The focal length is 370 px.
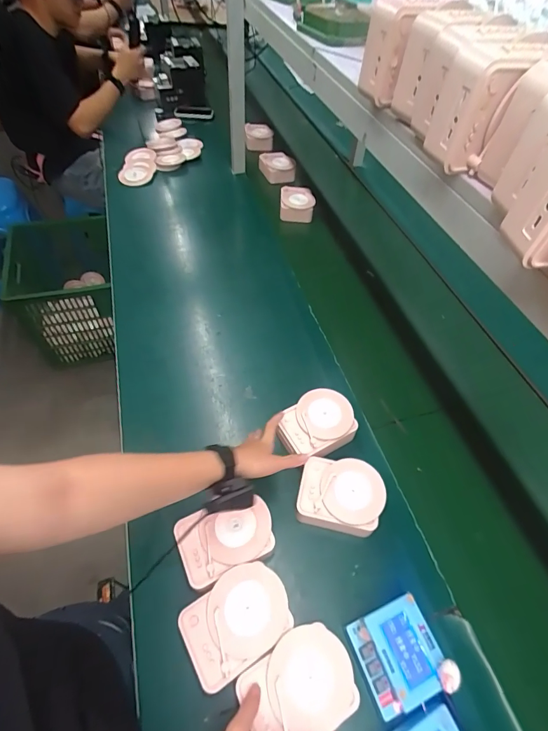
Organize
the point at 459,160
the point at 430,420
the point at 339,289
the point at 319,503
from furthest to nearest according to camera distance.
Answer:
the point at 339,289
the point at 430,420
the point at 319,503
the point at 459,160

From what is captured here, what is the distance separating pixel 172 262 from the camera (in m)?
1.003

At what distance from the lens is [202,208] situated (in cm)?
115.8

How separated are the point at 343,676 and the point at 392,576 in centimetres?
15.2

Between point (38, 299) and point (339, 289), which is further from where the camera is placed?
point (38, 299)

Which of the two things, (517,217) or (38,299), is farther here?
(38,299)

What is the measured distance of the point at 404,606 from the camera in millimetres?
485

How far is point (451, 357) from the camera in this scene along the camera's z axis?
910 mm

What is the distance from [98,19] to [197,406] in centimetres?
206.0

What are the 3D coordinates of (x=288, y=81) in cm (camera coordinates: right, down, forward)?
(7.4, -132.7, 173.8)

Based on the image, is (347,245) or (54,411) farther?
(54,411)

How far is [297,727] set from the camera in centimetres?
40.7

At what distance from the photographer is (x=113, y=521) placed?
409 millimetres

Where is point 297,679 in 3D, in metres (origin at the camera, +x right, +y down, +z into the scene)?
(0.028, 0.370, 0.433)

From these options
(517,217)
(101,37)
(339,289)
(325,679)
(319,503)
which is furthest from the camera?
(101,37)

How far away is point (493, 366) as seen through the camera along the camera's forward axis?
0.852 meters

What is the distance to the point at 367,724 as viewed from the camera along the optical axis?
17.42 inches

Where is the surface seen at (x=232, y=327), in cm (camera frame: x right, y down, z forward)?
(-9.1, -8.6, 85.3)

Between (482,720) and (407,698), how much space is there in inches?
4.45

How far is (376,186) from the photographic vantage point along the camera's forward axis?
4.634ft

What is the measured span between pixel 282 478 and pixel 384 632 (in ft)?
0.818

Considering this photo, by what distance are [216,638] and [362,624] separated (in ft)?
0.614

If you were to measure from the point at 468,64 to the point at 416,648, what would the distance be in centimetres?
64.2
